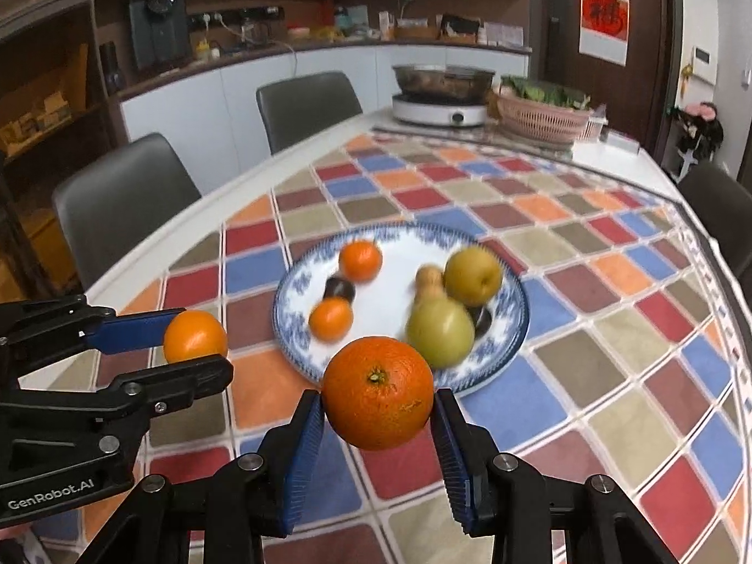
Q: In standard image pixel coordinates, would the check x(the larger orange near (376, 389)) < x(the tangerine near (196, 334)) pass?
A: no
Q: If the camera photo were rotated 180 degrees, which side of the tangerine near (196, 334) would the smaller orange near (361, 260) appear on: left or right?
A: left
